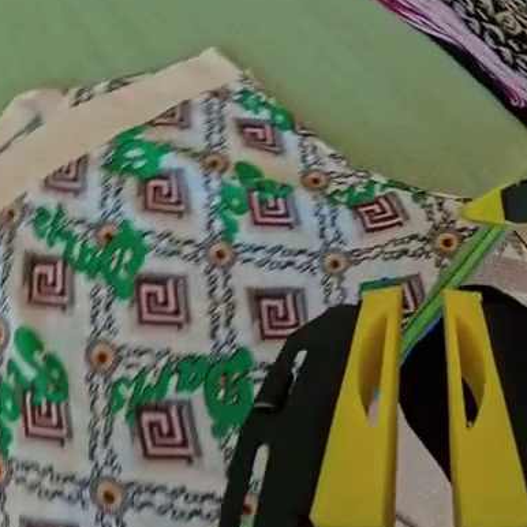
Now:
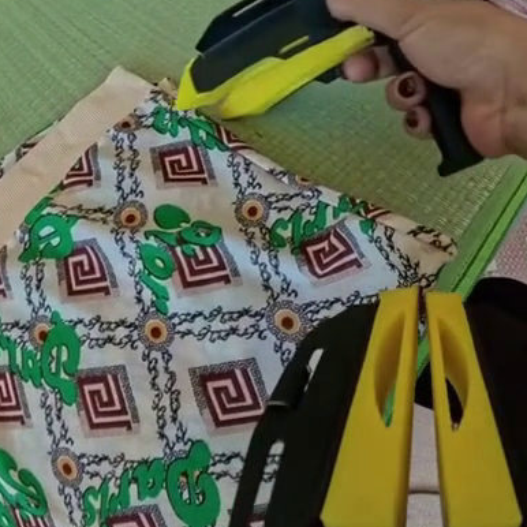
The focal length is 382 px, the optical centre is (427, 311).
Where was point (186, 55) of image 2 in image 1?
[262, 55]
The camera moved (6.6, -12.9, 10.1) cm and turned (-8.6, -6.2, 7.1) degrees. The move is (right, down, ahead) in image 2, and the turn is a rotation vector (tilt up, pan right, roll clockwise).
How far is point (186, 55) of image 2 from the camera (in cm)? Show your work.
Same point in image 1: (262, 55)
Lens distortion: too large to triangulate
Depth by eye: about 45.5 cm
